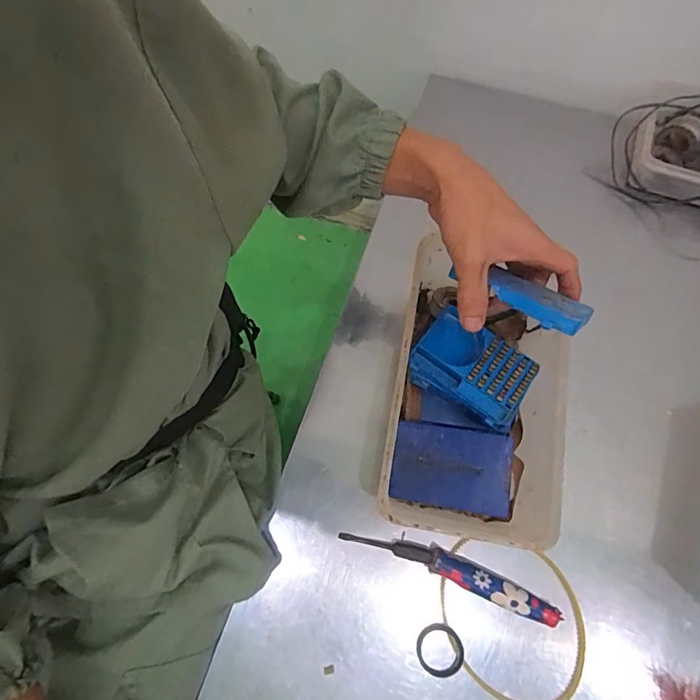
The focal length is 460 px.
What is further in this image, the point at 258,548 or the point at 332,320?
the point at 332,320

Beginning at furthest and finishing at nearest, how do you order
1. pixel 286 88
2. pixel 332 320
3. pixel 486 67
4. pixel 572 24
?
pixel 332 320
pixel 486 67
pixel 572 24
pixel 286 88

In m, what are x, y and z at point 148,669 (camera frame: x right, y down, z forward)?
(-0.172, 0.273, 0.393)

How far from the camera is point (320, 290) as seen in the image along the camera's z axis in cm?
106.1

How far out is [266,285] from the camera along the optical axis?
1.073 meters

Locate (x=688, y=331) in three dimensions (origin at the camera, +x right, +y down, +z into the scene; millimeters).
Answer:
(463, -25, 631)

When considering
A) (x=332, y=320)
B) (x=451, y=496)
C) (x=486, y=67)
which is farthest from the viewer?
(x=332, y=320)

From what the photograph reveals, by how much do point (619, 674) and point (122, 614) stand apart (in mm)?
451

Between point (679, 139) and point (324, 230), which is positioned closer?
point (679, 139)

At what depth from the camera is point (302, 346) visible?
101.1 centimetres

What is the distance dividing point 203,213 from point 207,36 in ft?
0.244

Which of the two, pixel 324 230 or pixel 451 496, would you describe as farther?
pixel 324 230

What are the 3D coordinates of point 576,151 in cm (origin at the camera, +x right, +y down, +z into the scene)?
(30.8, -26.9, 62.6)

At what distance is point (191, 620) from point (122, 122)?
41.7cm

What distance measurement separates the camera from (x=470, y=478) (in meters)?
0.410

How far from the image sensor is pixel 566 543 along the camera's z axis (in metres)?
0.471

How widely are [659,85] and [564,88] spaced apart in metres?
0.109

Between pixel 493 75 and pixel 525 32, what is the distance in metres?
0.072

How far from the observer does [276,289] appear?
3.508ft

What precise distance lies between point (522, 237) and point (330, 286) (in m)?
0.739

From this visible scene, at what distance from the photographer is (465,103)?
0.629 m

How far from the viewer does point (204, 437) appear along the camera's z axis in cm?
42.9

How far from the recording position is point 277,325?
3.406ft
